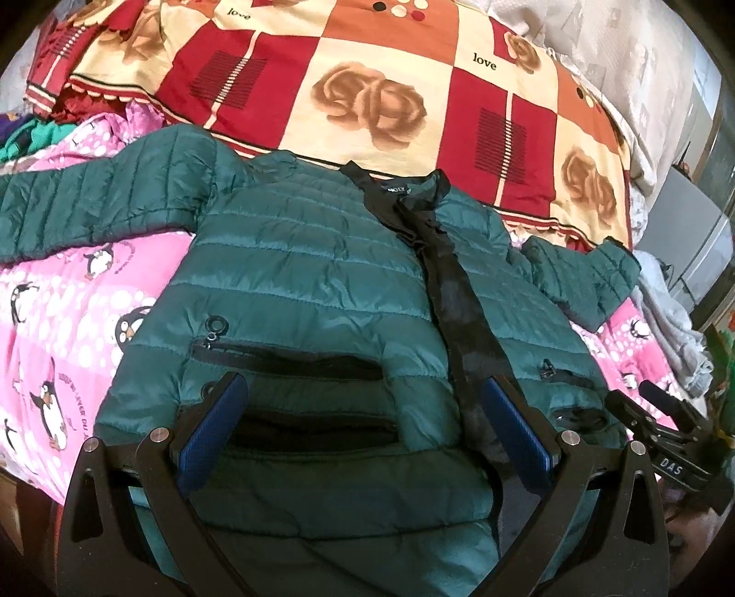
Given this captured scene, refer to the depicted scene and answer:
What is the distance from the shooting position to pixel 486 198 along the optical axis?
0.475 m

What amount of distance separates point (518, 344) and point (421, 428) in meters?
0.136

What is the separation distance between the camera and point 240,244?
0.662 ft

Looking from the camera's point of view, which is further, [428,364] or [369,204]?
[369,204]

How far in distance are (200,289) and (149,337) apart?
1.91 inches

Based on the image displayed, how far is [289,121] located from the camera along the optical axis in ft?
1.327

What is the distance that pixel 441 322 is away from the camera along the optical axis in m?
0.201

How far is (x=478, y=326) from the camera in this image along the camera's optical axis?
0.220 meters

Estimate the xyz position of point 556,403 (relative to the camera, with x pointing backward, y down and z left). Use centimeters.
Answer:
(-19.0, 8.7, -16.4)

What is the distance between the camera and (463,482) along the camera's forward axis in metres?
0.116

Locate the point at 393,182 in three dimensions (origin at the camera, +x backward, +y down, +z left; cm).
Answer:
(-44.3, -19.9, -5.0)

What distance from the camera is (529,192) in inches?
18.63

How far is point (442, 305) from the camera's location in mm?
223

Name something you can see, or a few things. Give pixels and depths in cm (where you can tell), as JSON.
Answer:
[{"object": "green quilted jacket", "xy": [313, 285], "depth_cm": 19.6}, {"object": "pink penguin-print sheet", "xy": [60, 322]}, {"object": "red-and-cream rose-patterned blanket", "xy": [368, 92], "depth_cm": 40.4}, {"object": "black zipper placket", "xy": [460, 312], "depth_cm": 22.7}]

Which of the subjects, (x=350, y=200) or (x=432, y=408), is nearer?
(x=432, y=408)

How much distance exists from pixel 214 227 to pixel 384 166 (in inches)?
12.99

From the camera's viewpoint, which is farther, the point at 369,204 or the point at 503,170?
the point at 503,170

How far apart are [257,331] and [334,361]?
49mm
